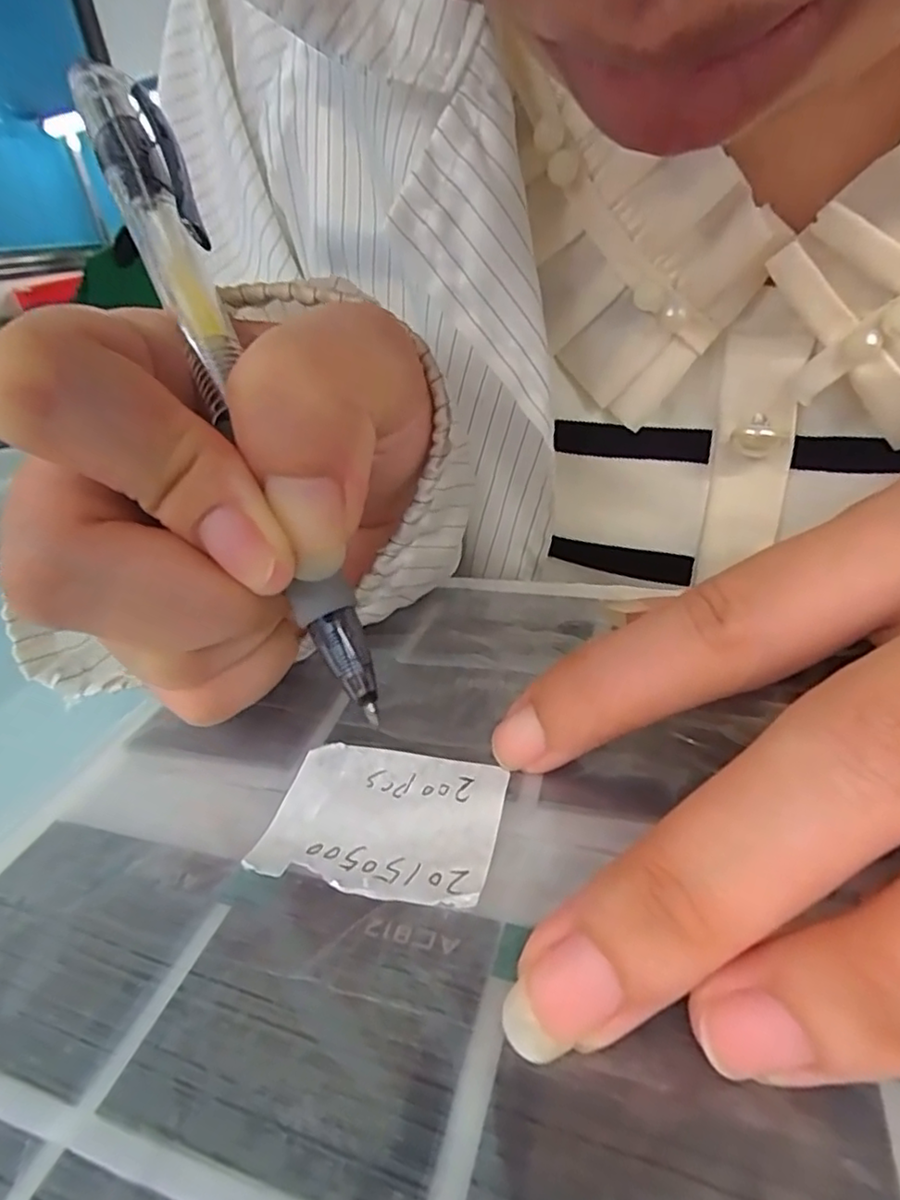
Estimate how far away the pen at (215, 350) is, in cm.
11.8
